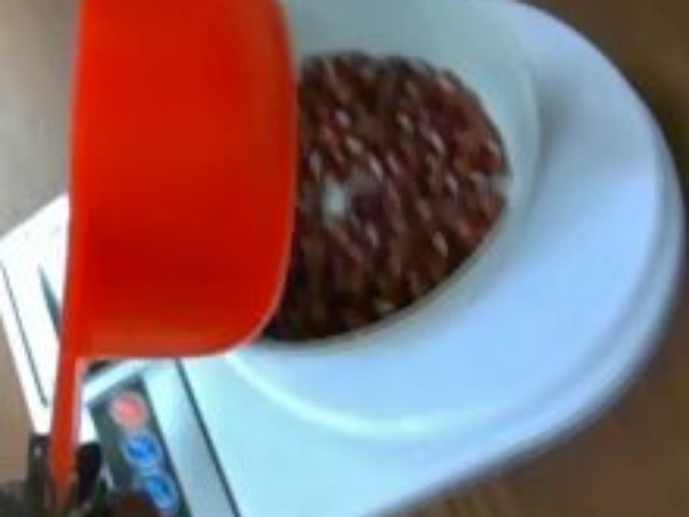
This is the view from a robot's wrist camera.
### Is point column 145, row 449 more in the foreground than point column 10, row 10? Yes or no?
yes

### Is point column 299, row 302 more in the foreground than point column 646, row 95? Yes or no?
yes

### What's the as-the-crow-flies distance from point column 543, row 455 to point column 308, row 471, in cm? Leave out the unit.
6.8

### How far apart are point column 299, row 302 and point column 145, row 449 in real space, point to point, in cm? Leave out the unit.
7.9

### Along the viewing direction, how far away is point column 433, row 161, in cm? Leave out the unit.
31.4

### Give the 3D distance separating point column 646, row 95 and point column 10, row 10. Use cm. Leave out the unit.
27.1

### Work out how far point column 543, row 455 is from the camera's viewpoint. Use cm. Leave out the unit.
32.8

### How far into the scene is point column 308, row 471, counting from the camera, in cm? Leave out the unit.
32.0

